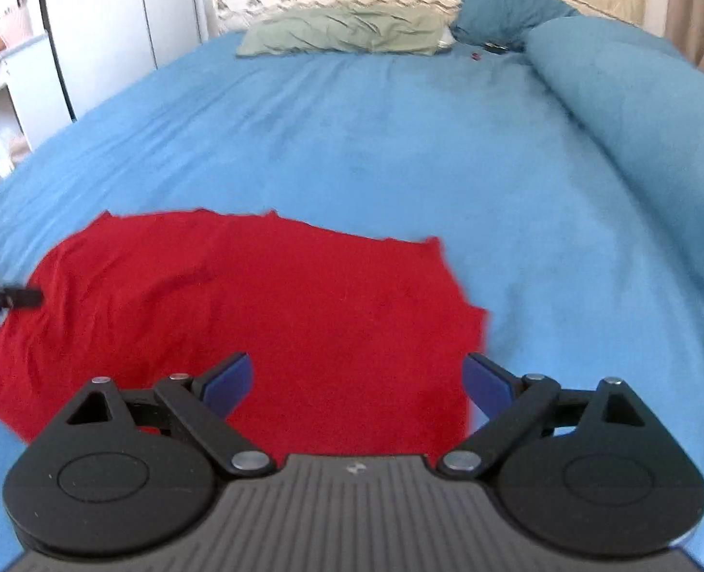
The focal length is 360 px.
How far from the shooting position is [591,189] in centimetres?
33.2

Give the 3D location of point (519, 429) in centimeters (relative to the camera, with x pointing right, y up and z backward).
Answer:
(3.5, -3.1, -6.6)

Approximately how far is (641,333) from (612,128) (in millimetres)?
324

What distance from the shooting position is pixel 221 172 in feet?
1.254

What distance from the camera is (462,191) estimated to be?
33.9 cm

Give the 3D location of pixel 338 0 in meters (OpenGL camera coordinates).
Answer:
(-0.052, 1.028, -0.993)

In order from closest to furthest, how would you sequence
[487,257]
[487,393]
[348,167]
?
[487,393]
[487,257]
[348,167]

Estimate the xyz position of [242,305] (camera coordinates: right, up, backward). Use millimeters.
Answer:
(-76, -14, -241)

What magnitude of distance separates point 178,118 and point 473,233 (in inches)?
21.18

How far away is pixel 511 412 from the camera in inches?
2.83

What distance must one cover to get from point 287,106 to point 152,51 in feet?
3.568

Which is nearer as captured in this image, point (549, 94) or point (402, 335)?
point (402, 335)

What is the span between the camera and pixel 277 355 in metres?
0.214

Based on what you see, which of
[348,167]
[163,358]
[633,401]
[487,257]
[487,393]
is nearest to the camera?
[633,401]

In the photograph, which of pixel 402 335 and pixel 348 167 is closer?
pixel 402 335

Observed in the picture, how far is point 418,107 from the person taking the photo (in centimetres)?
50.6

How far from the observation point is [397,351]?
0.706 ft

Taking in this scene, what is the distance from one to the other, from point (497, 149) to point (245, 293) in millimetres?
346

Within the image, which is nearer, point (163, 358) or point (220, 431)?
point (220, 431)

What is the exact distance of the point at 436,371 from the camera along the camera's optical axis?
0.672 ft

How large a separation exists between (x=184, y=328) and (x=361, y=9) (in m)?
1.050

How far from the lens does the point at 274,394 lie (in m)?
0.198

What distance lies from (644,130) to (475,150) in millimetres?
225
